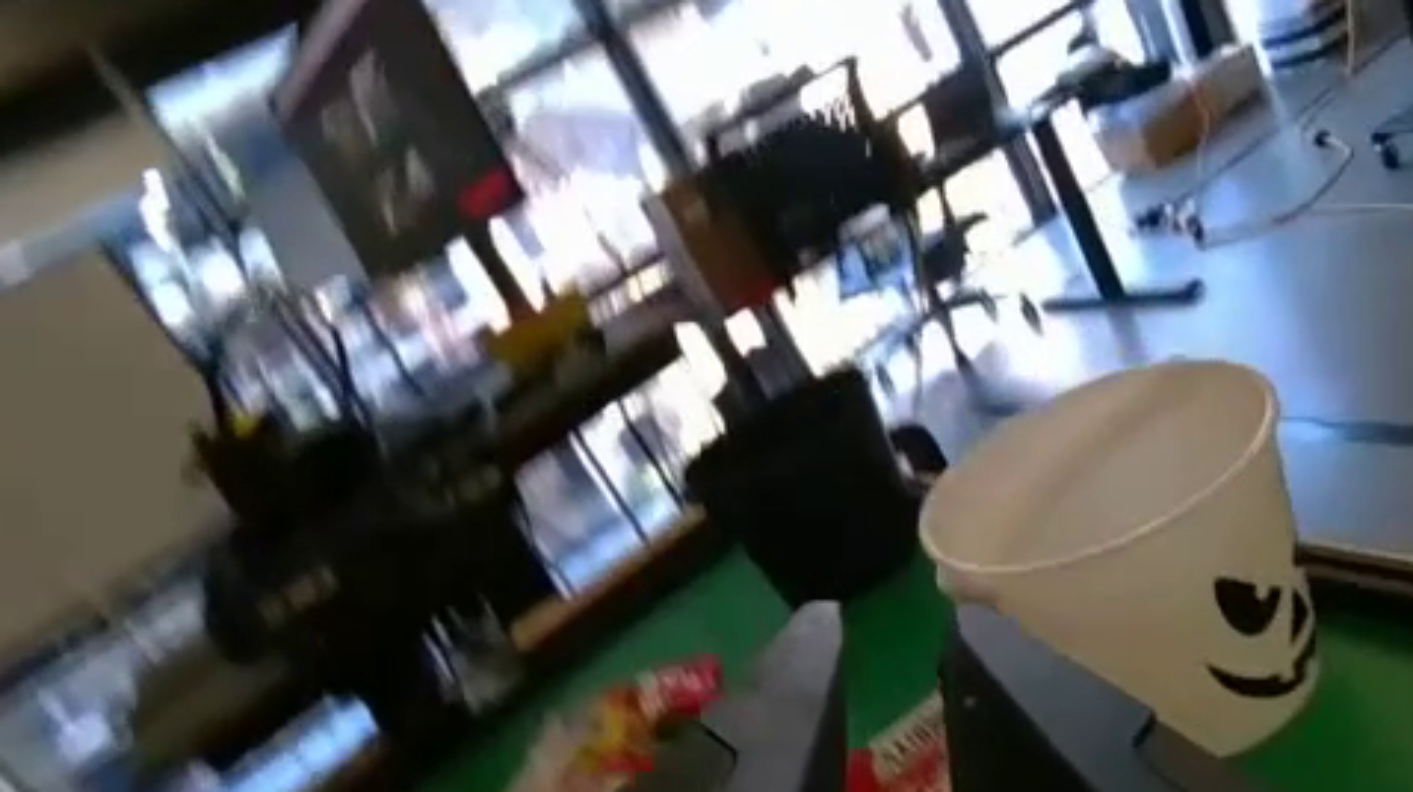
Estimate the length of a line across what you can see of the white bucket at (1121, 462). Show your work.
Real span ~ 12.5 cm
Edges: (956, 599), (1294, 542)
Span in the image = sqrt((1294 - 956)**2 + (599 - 542)**2) = 343 px
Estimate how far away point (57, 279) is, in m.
2.552
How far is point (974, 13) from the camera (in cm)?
427.3
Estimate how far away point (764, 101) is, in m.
2.561
